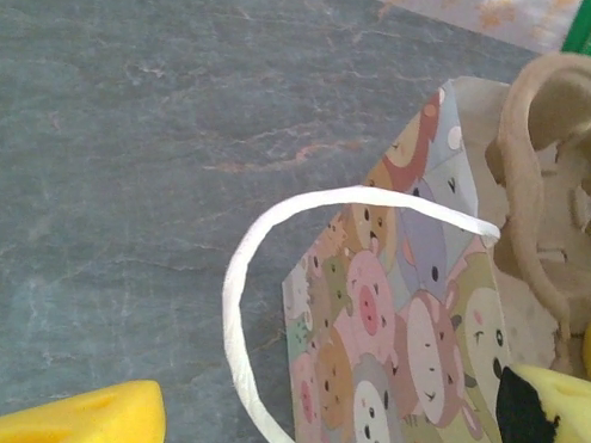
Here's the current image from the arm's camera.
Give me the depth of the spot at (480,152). 171 mm
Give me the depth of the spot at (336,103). 523 mm
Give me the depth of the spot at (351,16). 594 mm
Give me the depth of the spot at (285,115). 496 mm
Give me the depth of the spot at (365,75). 555 mm
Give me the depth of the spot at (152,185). 423 mm
